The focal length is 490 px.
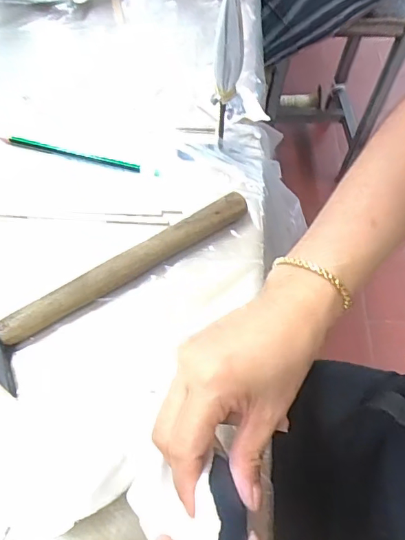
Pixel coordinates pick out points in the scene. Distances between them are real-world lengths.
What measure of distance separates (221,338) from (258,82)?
0.38 meters

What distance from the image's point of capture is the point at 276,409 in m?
0.28

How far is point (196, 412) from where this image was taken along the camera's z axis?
0.842ft

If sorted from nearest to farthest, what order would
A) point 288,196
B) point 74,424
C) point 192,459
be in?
point 192,459 < point 74,424 < point 288,196

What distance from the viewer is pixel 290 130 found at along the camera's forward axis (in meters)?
1.44

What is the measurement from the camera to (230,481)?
27.6 centimetres

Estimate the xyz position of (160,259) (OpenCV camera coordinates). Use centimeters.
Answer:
(-3.5, -0.8, 40.7)

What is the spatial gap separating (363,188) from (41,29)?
47.5 centimetres

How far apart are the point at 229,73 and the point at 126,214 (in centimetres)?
14.7

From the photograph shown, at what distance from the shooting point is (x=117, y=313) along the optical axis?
395 millimetres

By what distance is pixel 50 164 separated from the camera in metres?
0.47

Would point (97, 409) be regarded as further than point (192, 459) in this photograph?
Yes

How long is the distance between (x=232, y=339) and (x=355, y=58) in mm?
1416

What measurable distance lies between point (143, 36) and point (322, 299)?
0.47m

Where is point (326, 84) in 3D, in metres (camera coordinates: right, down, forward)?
(0.405, -0.604, 1.614)

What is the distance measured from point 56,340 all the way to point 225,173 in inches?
8.46

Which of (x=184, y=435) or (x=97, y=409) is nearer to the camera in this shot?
(x=184, y=435)

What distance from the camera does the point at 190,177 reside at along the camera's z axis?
0.46 m

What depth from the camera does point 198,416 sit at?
25.6 centimetres

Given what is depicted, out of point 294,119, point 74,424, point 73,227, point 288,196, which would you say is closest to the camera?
point 74,424

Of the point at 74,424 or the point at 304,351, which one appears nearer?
the point at 304,351

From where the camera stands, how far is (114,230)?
44.4 centimetres

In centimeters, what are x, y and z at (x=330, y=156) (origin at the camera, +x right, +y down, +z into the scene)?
(39.3, -34.9, 152.6)
